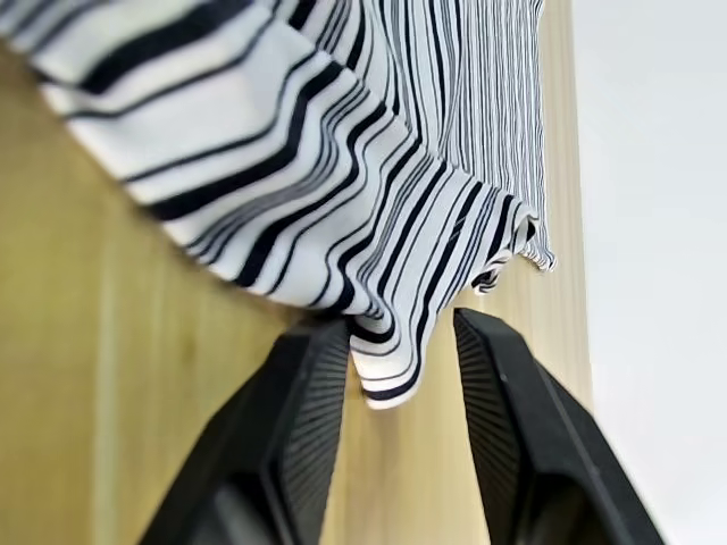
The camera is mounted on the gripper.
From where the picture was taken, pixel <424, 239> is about 0.152 metres away.
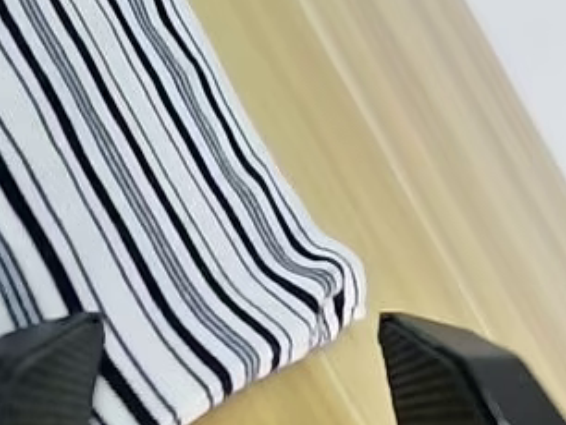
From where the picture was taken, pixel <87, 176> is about 0.125 metres away.
